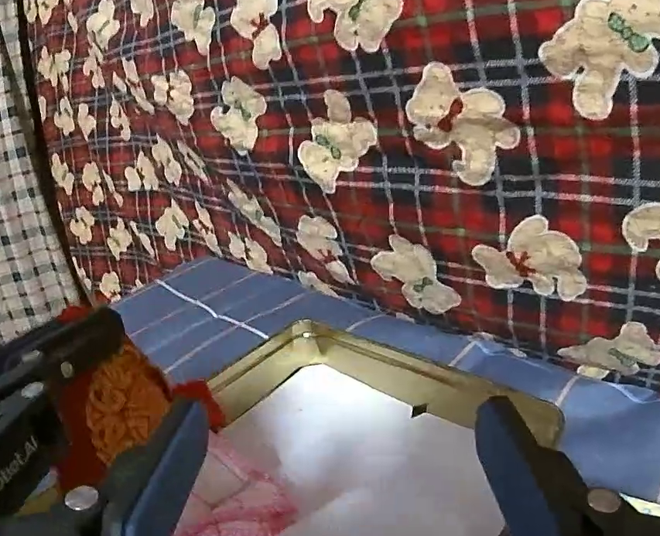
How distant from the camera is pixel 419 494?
0.778 ft

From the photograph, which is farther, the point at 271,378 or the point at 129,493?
the point at 271,378

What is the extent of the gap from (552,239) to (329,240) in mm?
197

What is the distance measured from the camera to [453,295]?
34.2 cm

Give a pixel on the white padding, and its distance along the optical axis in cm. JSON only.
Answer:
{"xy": [334, 534], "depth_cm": 22.2}

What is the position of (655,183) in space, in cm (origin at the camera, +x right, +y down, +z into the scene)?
(16.9, -4.5, 20.3)

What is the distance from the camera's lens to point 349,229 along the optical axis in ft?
1.244

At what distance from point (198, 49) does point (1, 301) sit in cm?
78.4

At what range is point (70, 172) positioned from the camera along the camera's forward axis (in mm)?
791

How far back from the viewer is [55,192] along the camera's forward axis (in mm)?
837

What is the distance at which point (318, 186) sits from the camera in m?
0.369

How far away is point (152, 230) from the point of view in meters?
0.706

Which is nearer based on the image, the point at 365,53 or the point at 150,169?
the point at 365,53

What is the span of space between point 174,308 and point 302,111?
10.13 inches

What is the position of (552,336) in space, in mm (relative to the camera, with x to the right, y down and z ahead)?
(152, 47, 299)

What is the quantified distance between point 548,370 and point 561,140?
0.166 m

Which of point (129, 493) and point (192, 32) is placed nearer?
point (129, 493)

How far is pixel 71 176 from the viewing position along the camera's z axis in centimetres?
79.4
